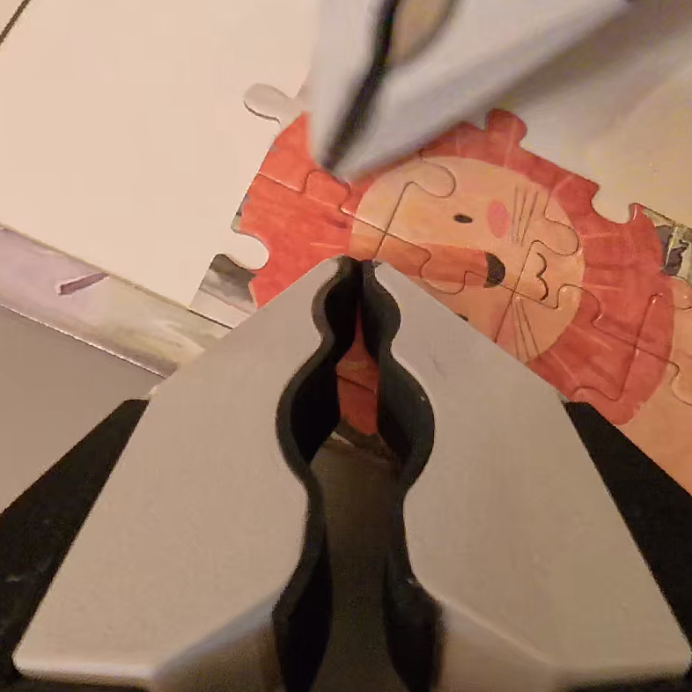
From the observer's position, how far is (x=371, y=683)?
13.6cm

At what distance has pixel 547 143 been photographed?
16.8 cm

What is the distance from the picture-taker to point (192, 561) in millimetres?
76

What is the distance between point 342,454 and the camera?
0.146m

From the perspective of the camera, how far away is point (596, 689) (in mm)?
63

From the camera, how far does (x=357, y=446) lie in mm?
146

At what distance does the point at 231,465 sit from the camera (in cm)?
8.9

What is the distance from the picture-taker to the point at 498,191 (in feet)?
0.537
